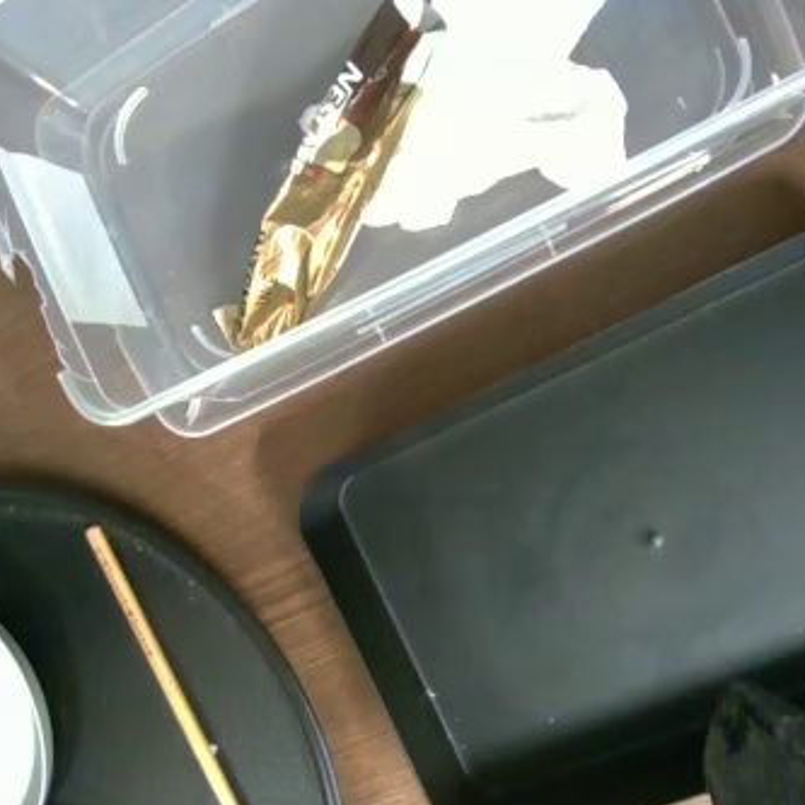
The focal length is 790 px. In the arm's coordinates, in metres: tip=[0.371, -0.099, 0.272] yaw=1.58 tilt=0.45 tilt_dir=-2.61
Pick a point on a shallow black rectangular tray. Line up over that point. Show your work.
Shallow black rectangular tray: at (755, 496)
Where the gripper would land: (475, 486)
Gap right in the image ≈ 0.119 m
Gap up in the image ≈ -0.001 m
Image right, in the arm's axes = (cos(yaw), sin(yaw)) = (cos(1.58), sin(1.58)) = (-0.009, 1.000)
Image up, in the arm's axes = (-sin(yaw), cos(yaw)) = (-1.000, -0.009)
Move = gap right · image right + gap up · image up = 0.119 · (-0.009, 1.000) + (-0.001) · (-1.000, -0.009) = (0.000, 0.119) m
Goal = tip + move = (0.371, -0.099) + (0.000, 0.119) = (0.371, 0.020) m
Length of the move = √(0.000² + 0.119²) = 0.119 m
Lined up already (within 0.02 m)? 0.119 ≥ 0.02, so no
